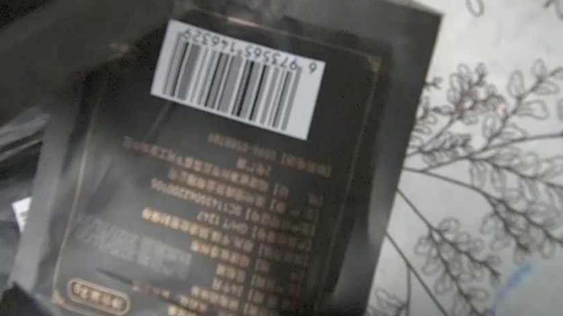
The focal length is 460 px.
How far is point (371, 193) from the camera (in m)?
0.10
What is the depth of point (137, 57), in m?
0.10
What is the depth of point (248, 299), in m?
0.10
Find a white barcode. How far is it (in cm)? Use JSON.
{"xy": [240, 79], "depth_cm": 9.8}
